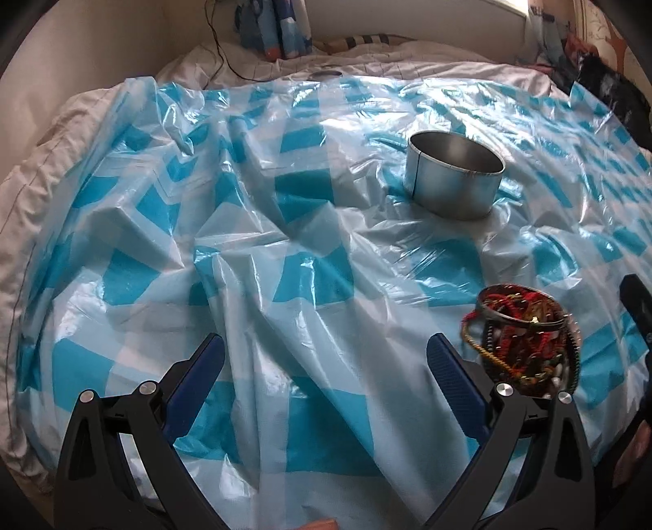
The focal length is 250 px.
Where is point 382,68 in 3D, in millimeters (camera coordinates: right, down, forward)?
(176, -598, 576)

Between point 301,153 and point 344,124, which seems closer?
point 301,153

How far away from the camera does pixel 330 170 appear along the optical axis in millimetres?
238

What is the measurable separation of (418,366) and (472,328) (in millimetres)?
51

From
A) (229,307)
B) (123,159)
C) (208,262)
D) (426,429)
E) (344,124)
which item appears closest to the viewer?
(426,429)

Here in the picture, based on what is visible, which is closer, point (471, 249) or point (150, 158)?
point (471, 249)

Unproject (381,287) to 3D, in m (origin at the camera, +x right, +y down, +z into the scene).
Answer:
(0.036, 0.014, 0.154)

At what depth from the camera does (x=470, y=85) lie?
427 mm

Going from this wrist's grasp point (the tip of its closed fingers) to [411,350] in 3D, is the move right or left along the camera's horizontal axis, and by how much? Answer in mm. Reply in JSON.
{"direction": "right", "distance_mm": 44}

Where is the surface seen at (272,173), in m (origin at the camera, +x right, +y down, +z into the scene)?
(-0.053, -0.095, 0.243)

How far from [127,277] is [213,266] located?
110 millimetres

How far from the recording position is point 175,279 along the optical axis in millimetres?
191

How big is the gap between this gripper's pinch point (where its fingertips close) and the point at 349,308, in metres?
0.02

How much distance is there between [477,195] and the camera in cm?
18.0

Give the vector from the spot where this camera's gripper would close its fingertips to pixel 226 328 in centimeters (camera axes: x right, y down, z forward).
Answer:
(-5.6, 0.2, 0.4)

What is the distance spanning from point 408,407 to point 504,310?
0.08 meters

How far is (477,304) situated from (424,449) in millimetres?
93

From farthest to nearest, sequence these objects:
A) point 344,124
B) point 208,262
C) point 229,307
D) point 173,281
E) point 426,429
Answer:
point 344,124 → point 173,281 → point 208,262 → point 229,307 → point 426,429

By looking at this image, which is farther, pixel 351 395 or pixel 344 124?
pixel 344 124

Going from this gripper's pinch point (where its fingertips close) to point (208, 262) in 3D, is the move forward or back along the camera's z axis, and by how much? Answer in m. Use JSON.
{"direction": "forward", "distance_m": 0.034}

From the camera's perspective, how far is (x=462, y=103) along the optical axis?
359 mm

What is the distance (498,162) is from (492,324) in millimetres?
167

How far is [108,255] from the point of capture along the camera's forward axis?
0.574 ft

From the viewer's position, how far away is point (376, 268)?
16.9 centimetres

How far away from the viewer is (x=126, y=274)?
18.2cm

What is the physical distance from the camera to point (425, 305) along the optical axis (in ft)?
0.48

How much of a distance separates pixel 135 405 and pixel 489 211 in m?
0.28
